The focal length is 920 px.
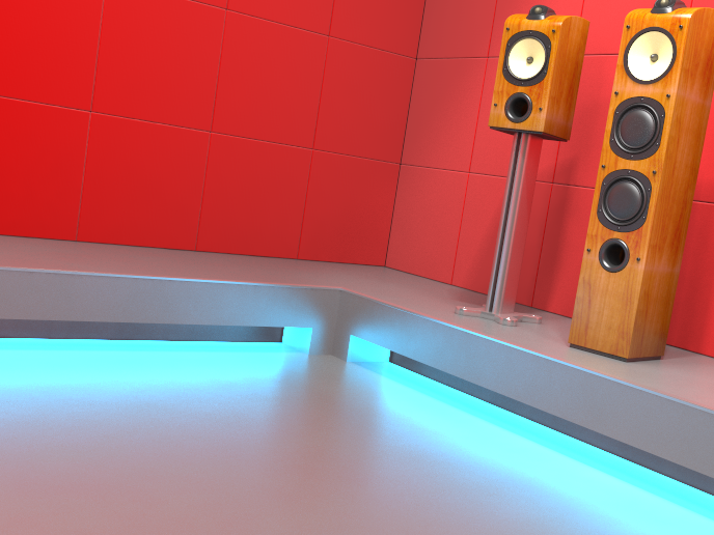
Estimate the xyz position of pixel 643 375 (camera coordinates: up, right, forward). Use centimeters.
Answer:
(-29, 77, 244)

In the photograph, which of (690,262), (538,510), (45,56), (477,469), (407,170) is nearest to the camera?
(538,510)

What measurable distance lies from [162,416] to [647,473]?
127cm

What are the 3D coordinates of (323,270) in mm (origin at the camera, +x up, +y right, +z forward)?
(-11, -142, 3903)

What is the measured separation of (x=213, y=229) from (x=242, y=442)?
1.86m

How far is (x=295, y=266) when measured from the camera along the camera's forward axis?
3.86 metres

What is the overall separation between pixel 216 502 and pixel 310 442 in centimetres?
51

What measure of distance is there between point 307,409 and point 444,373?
742mm

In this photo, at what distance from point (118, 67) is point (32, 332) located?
1.16 metres

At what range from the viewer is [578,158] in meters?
3.51

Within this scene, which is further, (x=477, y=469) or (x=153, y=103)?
(x=153, y=103)

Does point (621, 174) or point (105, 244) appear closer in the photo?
point (621, 174)

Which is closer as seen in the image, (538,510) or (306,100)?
(538,510)

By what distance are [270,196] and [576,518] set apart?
2403mm

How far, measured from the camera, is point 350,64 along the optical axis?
13.7 feet

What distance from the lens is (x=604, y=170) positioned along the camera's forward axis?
2691 millimetres

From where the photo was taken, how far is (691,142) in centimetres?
266

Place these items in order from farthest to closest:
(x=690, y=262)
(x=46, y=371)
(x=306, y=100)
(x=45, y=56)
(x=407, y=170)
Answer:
(x=407, y=170)
(x=306, y=100)
(x=45, y=56)
(x=690, y=262)
(x=46, y=371)

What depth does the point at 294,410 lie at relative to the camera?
254cm

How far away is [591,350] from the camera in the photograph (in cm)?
271

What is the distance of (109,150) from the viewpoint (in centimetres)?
362

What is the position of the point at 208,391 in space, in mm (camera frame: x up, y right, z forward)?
(-351, -420, 2611)

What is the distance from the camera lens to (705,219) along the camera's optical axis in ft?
9.97
